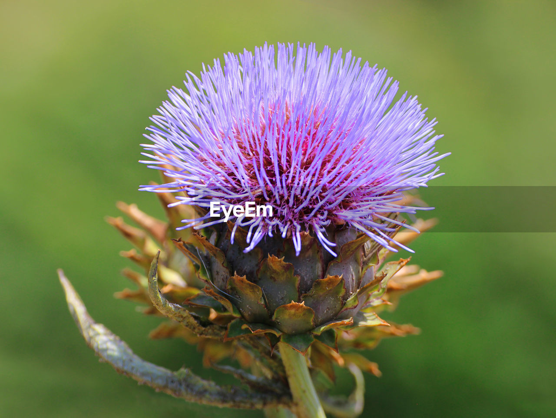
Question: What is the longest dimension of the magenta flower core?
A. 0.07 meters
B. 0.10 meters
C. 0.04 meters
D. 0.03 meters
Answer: B.

